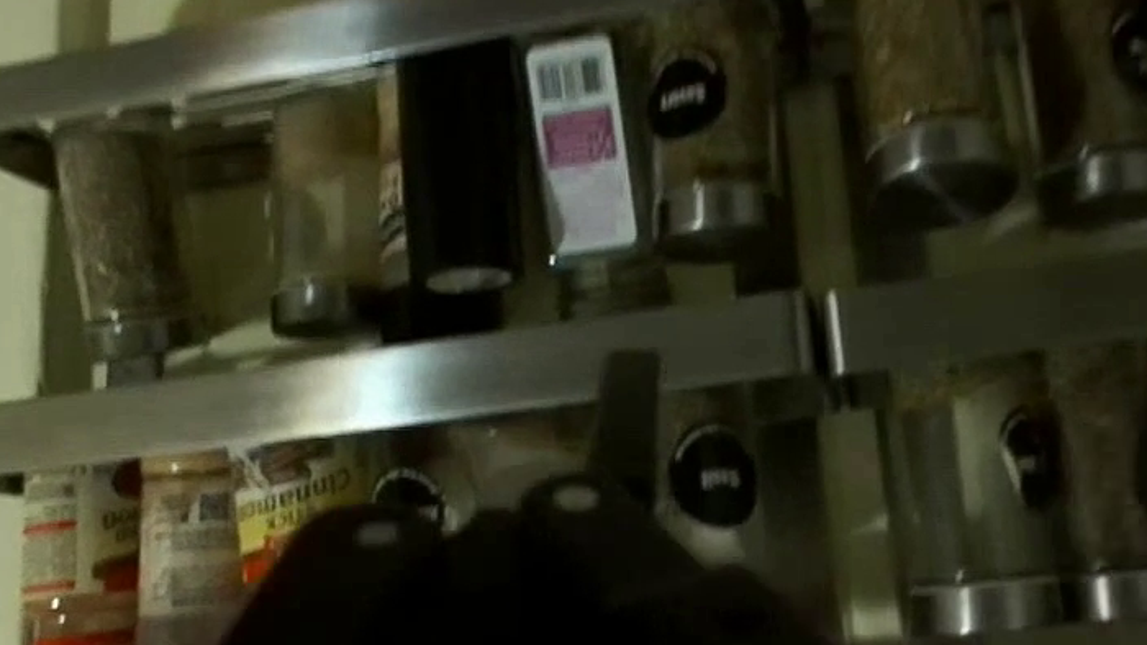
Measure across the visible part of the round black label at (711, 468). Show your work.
Actual span ≈ 2.9 cm
Opposite edges: (711, 424), (711, 526)
Apparent span = 526 − 424 = 102 px
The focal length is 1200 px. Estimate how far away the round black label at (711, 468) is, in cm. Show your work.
Depth = focal length × actual span / apparent span = 1200 × 2.9 / 102 = 34.1 cm
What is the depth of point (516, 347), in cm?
36.3
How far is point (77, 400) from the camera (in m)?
0.398
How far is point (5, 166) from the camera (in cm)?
45.4
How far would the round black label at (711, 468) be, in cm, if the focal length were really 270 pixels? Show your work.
Depth = focal length × actual span / apparent span = 270 × 2.9 / 102 = 7.7 cm
